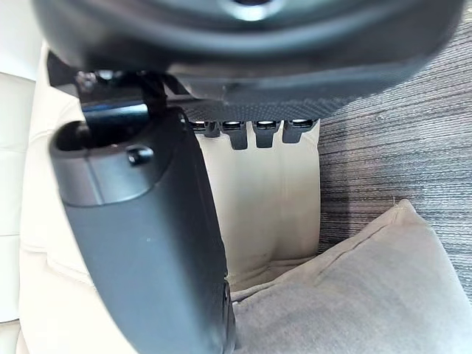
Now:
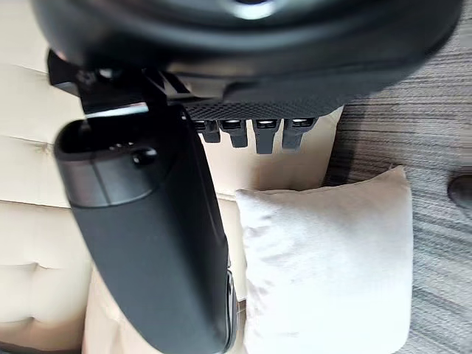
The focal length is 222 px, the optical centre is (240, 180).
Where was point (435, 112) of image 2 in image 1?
[436, 109]
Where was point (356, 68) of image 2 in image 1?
on the gripper
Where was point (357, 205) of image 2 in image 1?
[399, 262]
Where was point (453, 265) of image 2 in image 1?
out of view
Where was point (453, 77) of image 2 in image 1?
[443, 66]
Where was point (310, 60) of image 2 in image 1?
on the gripper
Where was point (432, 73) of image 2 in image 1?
hidden
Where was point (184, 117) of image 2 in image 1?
on the gripper
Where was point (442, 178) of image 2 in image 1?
out of view
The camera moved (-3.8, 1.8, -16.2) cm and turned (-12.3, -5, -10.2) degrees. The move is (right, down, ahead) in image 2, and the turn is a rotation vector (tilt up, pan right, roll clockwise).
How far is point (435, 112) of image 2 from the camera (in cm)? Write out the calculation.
In image 1: (436, 109)
Lens distortion: small
Without the rotation = (436, 109) rotated by (12.3, 5, 10.2) degrees = (509, 88)
Shift in x = 509 - 435 = 74 px
Pixels from centre = 509 - 240 = 269 px
Depth = (focal length * move right - pixels from centre * move ahead) / shift = (222 * (-3.8) - 269 * (-16.2)) / 74 = (-843.6 - (-4357.8)) / 74 = 3514.2 / 74 = 47.5 cm
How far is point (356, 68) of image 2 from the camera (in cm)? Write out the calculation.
In image 1: it moves with the camera, so can't triangulate
Depth ~ 4.8 cm
